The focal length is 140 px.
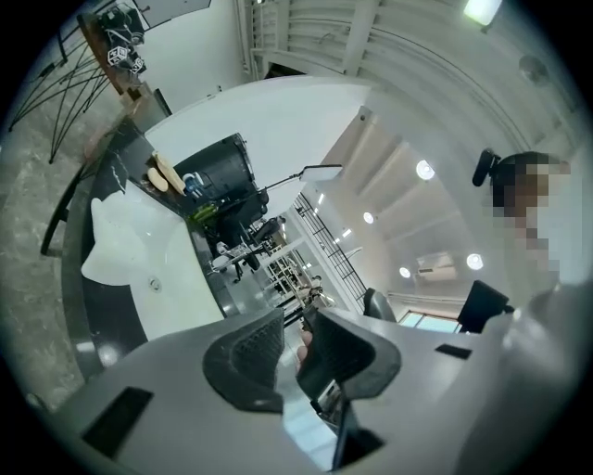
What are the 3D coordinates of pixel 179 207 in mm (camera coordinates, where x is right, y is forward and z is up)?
(-492, 469, 129)

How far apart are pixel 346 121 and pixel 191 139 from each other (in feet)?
10.099

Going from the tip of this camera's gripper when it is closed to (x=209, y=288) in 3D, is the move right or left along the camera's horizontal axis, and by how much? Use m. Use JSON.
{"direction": "left", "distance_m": 0.326}

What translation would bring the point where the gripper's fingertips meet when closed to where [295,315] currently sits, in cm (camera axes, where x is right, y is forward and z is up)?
(-7.1, 243.4, -146.7)

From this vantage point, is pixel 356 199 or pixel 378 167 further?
pixel 356 199

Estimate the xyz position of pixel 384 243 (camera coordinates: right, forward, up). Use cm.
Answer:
(417.6, 611.7, -23.7)

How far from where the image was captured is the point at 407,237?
5.147 metres

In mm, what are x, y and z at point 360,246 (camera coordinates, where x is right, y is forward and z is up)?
(3129, 6645, -386)

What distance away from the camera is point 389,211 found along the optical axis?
5.480 meters

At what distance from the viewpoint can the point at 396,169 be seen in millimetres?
4439

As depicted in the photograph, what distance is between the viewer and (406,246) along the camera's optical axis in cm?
531.7

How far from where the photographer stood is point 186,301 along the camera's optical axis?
0.288 m

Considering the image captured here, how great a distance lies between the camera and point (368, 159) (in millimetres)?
5165

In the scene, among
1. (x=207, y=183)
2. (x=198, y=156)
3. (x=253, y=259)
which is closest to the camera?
(x=198, y=156)

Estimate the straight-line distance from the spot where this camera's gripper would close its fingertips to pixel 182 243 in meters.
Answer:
0.522

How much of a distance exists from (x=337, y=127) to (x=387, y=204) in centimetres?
442.4

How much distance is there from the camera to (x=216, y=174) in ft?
4.038

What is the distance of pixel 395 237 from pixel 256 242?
6.218m

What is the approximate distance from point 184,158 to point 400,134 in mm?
5987

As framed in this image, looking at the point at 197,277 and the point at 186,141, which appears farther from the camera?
the point at 186,141

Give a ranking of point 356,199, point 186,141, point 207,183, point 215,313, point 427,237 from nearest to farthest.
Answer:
point 215,313, point 186,141, point 207,183, point 427,237, point 356,199

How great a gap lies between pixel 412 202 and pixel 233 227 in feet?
19.760

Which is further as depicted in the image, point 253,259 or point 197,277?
point 253,259

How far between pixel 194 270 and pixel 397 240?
714.1cm

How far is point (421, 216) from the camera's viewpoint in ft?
14.140

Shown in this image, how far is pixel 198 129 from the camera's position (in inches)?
27.66

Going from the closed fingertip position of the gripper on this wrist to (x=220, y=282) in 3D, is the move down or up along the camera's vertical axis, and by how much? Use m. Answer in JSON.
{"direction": "down", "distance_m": 0.130}
